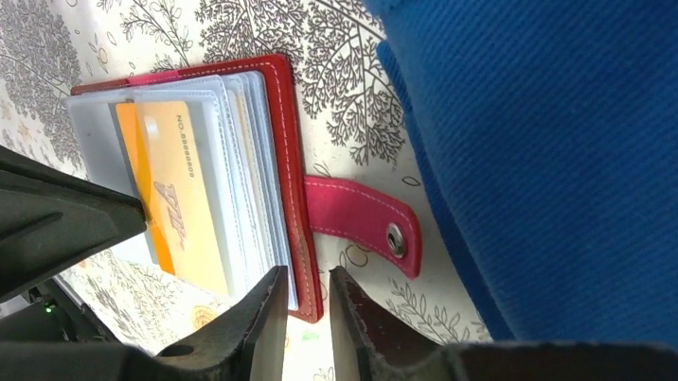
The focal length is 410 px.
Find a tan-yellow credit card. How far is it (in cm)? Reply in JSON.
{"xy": [165, 120], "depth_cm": 16.5}
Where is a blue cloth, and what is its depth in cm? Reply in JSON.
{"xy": [549, 82], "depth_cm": 6.4}
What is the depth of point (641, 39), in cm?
5.5
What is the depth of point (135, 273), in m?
0.275
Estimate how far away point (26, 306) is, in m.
0.413
